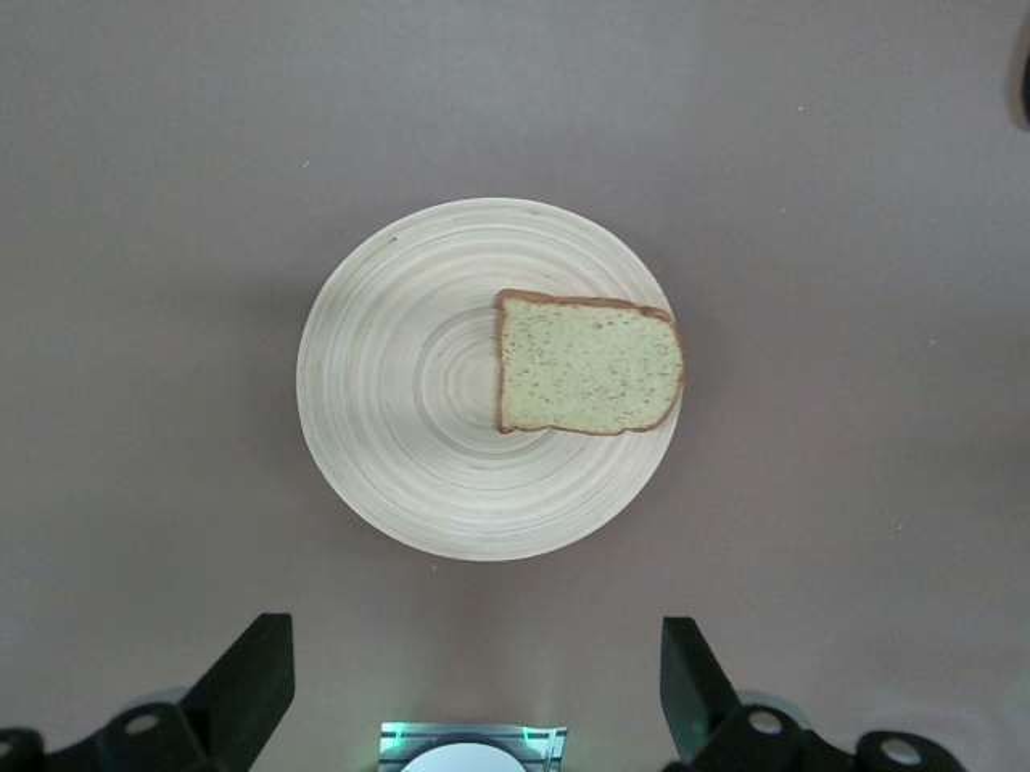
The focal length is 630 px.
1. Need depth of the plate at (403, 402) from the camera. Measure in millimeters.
The camera is 508 millimeters from the plate at (403, 402).
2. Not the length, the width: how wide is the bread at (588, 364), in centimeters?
Somewhere near 14.2 centimeters.
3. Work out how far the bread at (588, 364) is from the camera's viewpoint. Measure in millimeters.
I'd estimate 482 millimeters.
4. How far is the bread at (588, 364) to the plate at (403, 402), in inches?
approx 6.0 inches
